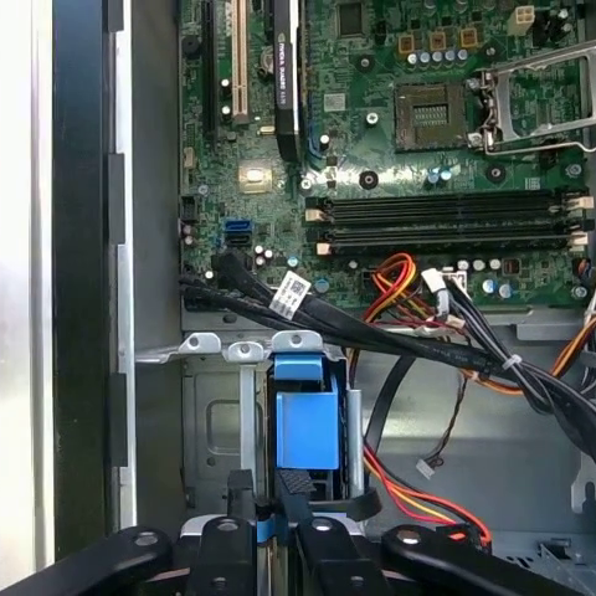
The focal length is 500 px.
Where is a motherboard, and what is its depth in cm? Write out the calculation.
Pixel: (340, 152)
Edges: (181, 155), (582, 155)
Size in the image = 582 - 181 = 401 px
Physical size ~ 24.2 cm
Distance = focal length * physical size / size in the image = 500 * 24.2 / 401 = 30.2 cm
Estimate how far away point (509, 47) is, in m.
0.296
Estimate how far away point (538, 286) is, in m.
0.291
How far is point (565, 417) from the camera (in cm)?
22.4
